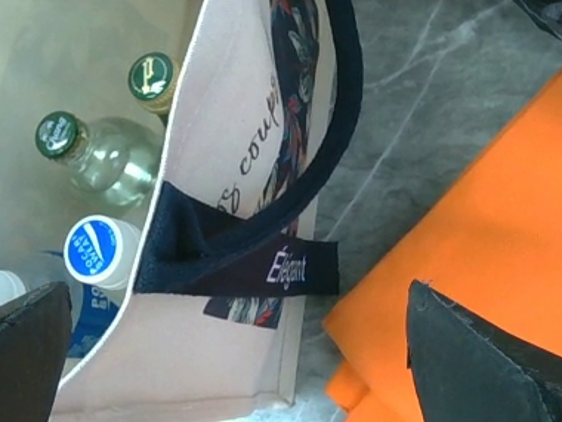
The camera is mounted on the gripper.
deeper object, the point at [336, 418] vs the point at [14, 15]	the point at [336, 418]
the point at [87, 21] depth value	40 cm
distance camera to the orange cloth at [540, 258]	35 cm
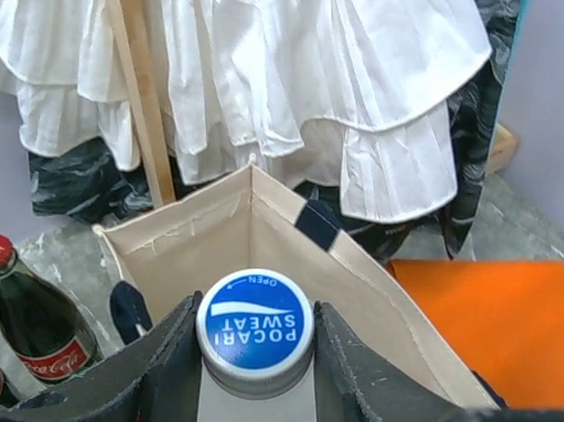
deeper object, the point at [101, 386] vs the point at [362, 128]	the point at [362, 128]
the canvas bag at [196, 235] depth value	44 cm
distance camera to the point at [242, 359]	12 cm
